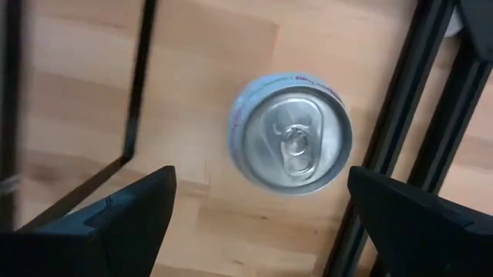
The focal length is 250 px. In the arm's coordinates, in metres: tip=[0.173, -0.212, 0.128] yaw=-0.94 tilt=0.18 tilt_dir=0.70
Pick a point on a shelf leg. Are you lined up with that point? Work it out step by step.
Shelf leg: pixel (135, 91)
Going straight down, the gripper lands at: (266, 169)
Error right in the image ≈ -0.113 m
Error up in the image ≈ 0.038 m
Image right, in the arm's axes = (cos(yaw), sin(yaw)) = (cos(-0.94), sin(-0.94)) = (0.590, -0.808)
Image up, in the arm's axes = (-sin(yaw), cos(yaw)) = (0.808, 0.590)
Move = error right × image right + error up × image up = -0.113 × (0.590, -0.808) + 0.038 × (0.808, 0.590) = (-0.036, 0.114) m
Goal = tip + move = (0.173, -0.212) + (-0.036, 0.114) = (0.137, -0.098) m
Length of the move = √((-0.036)² + 0.114²) = 0.120 m
Lined up (within 0.02 m)? 0.120 ≥ 0.02, so no
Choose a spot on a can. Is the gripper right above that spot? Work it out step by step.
Can: pixel (291, 132)
Going straight down, the gripper lands at: (266, 169)
Error right in the image ≈ 0.012 m
Error up in the image ≈ 0.018 m
Image right, in the arm's axes = (cos(yaw), sin(yaw)) = (cos(-0.94), sin(-0.94)) = (0.590, -0.808)
Image up, in the arm's axes = (-sin(yaw), cos(yaw)) = (0.808, 0.590)
Move = error right × image right + error up × image up = 0.012 × (0.590, -0.808) + 0.018 × (0.808, 0.590) = (0.022, 0.001) m
Goal = tip + move = (0.173, -0.212) + (0.022, 0.001) = (0.195, -0.211) m
Length of the move = √(0.022² + 0.001²) = 0.022 m
Lined up (within 0.02 m)? 0.022 ≥ 0.02, so no
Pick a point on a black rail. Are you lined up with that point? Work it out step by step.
Black rail: pixel (400, 138)
Going straight down, the gripper lands at: (266, 169)
Error right in the image ≈ 0.137 m
Error up in the image ≈ -0.006 m (measured in the arm's xy plane; from this camera angle, the point appears above the landing spot)
Image right, in the arm's axes = (cos(yaw), sin(yaw)) = (cos(-0.94), sin(-0.94)) = (0.590, -0.808)
Image up, in the arm's axes = (-sin(yaw), cos(yaw)) = (0.808, 0.590)
Move = error right × image right + error up × image up = 0.137 × (0.590, -0.808) + (-0.006) × (0.808, 0.590) = (0.076, -0.114) m
Goal = tip + move = (0.173, -0.212) + (0.076, -0.114) = (0.249, -0.326) m
Length of the move = √(0.076² + (-0.114)²) = 0.137 m
Lined up (within 0.02 m)? 0.137 ≥ 0.02, so no
